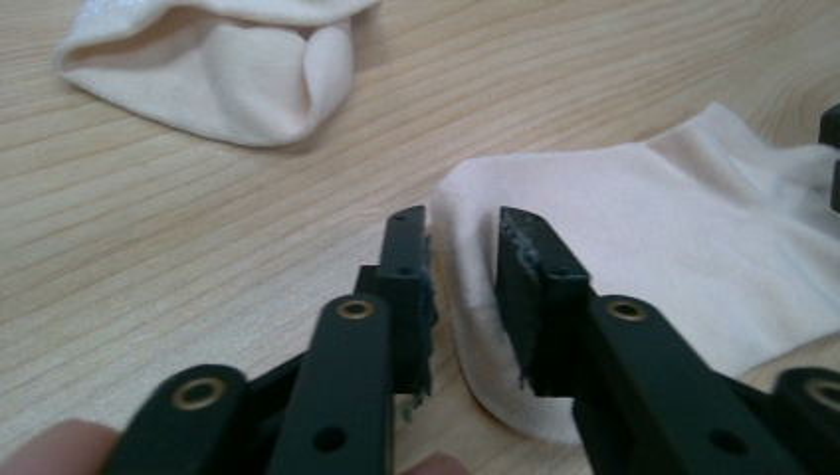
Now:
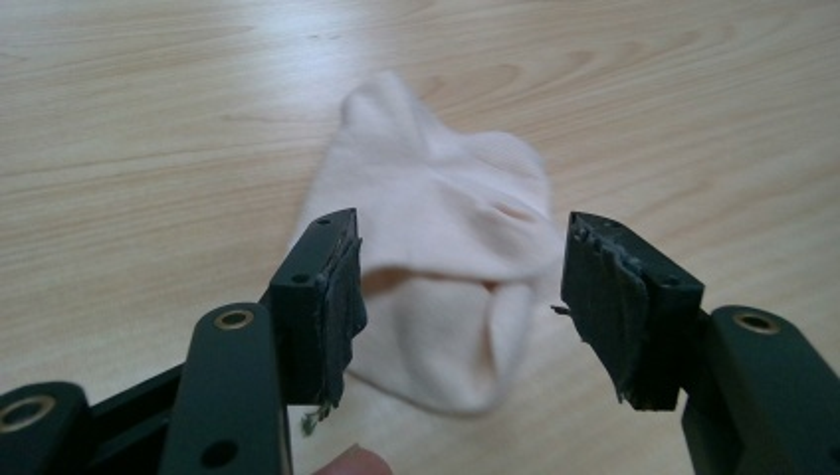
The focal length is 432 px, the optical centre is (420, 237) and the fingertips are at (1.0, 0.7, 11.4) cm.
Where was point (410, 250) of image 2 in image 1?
out of view
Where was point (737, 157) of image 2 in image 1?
out of view
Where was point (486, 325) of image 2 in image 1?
[302, 66]
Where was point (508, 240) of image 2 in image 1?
out of view
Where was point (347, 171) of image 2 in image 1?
out of view
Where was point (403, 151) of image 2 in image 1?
out of view
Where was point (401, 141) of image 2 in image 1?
out of view
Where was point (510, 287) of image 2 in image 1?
[321, 30]
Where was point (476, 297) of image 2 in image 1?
[290, 42]
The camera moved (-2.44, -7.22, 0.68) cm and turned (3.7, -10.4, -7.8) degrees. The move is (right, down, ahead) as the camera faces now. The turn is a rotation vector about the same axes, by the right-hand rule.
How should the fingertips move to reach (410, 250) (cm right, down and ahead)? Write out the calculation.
Match in image 1: out of view, so can't triangulate
Depth by eye ≈ 13.0 cm
Right of the camera = (x - centre x) · depth / focal length = (410 - 420) · 13.0 / 432 = -0.3 cm
Down from the camera = (y - centre y) · depth / focal length = (250 - 237) · 13.0 / 432 = 0.4 cm
Offset = (right, down, depth) - fingertips = (-0.3, 0.4, 13.0) - (1.0, 0.7, 11.4) = (-1.3, -0.3, 1.6) cm
Would closing now pinch that exact spot? no
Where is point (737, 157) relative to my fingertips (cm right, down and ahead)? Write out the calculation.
Match in image 1: out of view, so can't triangulate
Depth by eye ≈ 20.5 cm
Right of the camera ≈ 15.3 cm
Down from the camera ≈ -3.9 cm
Offset = (right, down, depth) - fingertips = (15.3, -3.9, 20.5) - (1.0, 0.7, 11.4) = (14.3, -4.6, 9.1) cm
Would closing now pinch that exact spot? no
